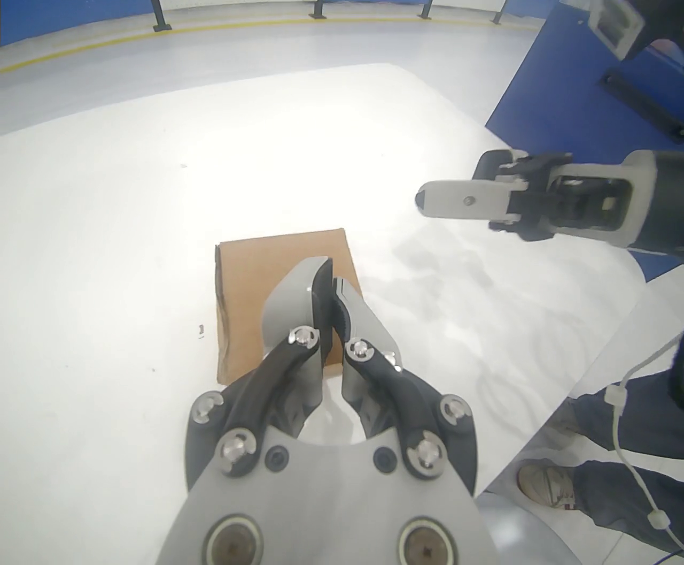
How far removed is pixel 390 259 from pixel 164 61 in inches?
101.35

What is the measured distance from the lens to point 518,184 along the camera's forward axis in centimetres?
12.8

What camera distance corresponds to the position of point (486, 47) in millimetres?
2576

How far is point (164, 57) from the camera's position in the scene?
1.80 m

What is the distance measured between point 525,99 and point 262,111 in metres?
0.43

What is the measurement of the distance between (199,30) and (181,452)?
3.20m

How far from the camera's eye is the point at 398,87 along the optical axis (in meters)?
0.46

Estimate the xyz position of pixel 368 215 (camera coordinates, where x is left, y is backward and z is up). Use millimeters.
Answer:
(-42, -295, 77)

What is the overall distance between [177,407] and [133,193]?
232 millimetres

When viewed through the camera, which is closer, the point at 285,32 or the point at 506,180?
the point at 506,180

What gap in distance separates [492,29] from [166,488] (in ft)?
15.78

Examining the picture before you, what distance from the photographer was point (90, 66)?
169.0 cm

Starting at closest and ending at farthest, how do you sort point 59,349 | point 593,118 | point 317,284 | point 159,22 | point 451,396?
point 451,396 → point 317,284 → point 59,349 → point 593,118 → point 159,22

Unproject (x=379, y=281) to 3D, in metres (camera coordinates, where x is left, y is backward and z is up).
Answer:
(-0.046, -0.253, 0.001)

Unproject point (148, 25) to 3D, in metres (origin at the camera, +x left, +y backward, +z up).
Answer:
(1.596, -1.991, 2.224)

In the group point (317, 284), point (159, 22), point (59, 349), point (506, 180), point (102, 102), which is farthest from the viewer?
point (159, 22)

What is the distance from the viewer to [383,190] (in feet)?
1.05

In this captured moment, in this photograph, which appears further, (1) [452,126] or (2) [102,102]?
(2) [102,102]

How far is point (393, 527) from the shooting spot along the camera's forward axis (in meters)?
0.05

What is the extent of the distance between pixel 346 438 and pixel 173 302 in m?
0.18

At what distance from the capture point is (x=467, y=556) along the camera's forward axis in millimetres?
43

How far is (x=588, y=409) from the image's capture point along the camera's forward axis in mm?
716
